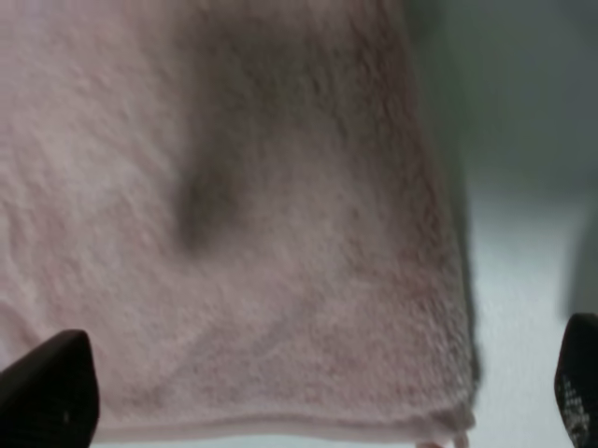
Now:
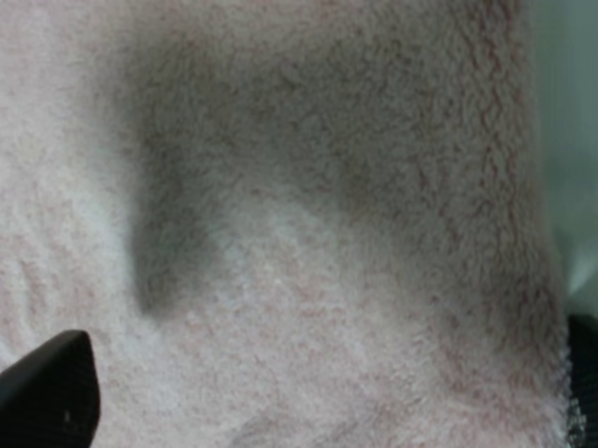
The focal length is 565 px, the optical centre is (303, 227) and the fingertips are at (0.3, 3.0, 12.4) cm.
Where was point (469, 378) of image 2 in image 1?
[368, 259]
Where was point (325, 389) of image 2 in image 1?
[260, 293]
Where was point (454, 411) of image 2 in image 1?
[358, 289]
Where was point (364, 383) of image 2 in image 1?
[290, 282]
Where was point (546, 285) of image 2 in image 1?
[422, 171]
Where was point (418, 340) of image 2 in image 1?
[328, 234]
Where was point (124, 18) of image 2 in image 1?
out of view
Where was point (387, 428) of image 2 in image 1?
[308, 317]
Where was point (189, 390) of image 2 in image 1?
[149, 308]
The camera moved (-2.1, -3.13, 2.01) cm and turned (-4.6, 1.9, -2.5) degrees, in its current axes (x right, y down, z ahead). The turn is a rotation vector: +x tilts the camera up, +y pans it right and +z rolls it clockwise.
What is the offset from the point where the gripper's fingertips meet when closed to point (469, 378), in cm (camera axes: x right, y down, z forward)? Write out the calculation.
Same point in image 1: (368, 259)
Lens distortion: small
With the camera's turn undone = (368, 259) rotated by (4.6, -1.9, 2.5) degrees = (349, 216)
Shift in y = 216 - 378 = -162 px
Pixels from centre = 216 - 227 = -11 px
Depth = (focal length * move down - pixels from centre * move ahead) / shift = (565 * (-3.13) - (-11) * 2.01) / (-162) = (-1768.45 - (-22.11)) / (-162) = -1746.34 / (-162) = 10.8 cm
Right of the camera = (x - centre x) * depth / focal length = (469 - 303) * 10.8 / 565 = 3.2 cm
Down from the camera = (y - centre y) * depth / focal length = (378 - 227) * 10.8 / 565 = 2.9 cm
From the fingertips = (right, down, depth) - fingertips = (3.2, 2.9, 10.8) - (0.3, 3.0, 12.4) = (2.9, -0.1, -1.6) cm
Between the fingers? maybe
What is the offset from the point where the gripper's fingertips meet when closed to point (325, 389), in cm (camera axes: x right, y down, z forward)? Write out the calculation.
Same point in image 1: (260, 293)
Lens distortion: small
With the camera's turn undone = (260, 293) rotated by (4.6, -1.9, 2.5) degrees = (240, 245)
Shift in y = 245 - 389 = -144 px
Pixels from centre = 245 - 227 = 18 px
Depth = (focal length * move down - pixels from centre * move ahead) / shift = (565 * (-3.13) - 18 * 2.01) / (-144) = (-1768.45 - 36.18) / (-144) = -1804.63 / (-144) = 12.5 cm
Right of the camera = (x - centre x) * depth / focal length = (325 - 303) * 12.5 / 565 = 0.5 cm
Down from the camera = (y - centre y) * depth / focal length = (389 - 227) * 12.5 / 565 = 3.6 cm
From the fingertips = (right, down, depth) - fingertips = (0.5, 3.6, 12.5) - (0.3, 3.0, 12.4) = (0.2, 0.6, 0.1) cm
Between the fingers? yes
